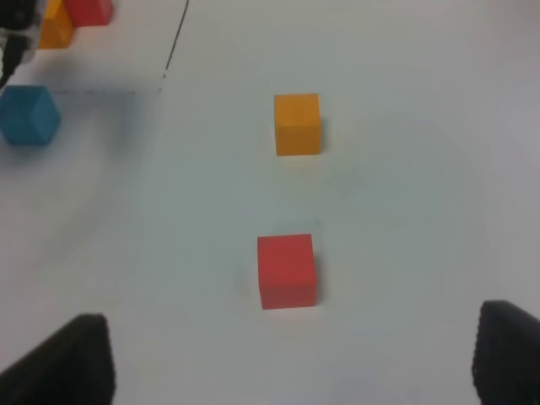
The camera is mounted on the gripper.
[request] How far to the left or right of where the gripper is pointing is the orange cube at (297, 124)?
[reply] Approximately 2.9 cm to the right.
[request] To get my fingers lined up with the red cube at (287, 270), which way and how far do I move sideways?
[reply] 1.4 cm to the right, approximately.
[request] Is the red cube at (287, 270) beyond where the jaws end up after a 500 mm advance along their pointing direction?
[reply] No
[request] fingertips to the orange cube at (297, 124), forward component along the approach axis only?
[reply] About 32.0 cm, forward only.
